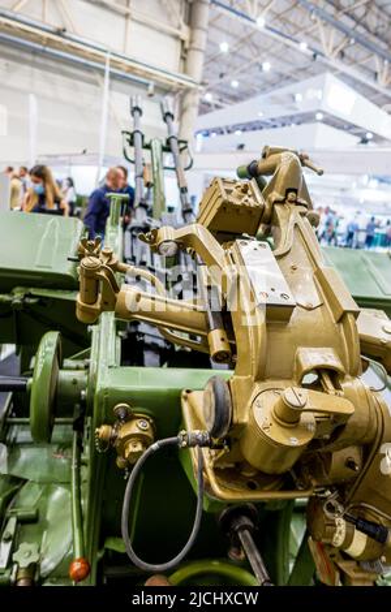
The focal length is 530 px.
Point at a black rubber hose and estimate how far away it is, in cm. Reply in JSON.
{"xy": [128, 504], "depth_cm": 83.6}
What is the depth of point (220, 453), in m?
0.841
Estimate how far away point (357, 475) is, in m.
0.855
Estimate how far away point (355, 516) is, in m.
0.859
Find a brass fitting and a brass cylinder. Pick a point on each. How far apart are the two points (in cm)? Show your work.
Brass fitting: at (127, 435), depth ≈ 95.1 cm
Brass cylinder: at (274, 436), depth ≈ 73.4 cm
Difference across the image ≈ 23.7 cm
Depth difference = 95.1 - 73.4 = 21.7 cm
Straight-line distance = sqrt(difference across the image^2 + depth difference^2) = sqrt(23.7^2 + 21.7^2) = 32.1 cm
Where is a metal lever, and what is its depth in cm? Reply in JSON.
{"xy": [244, 537], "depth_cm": 96.1}
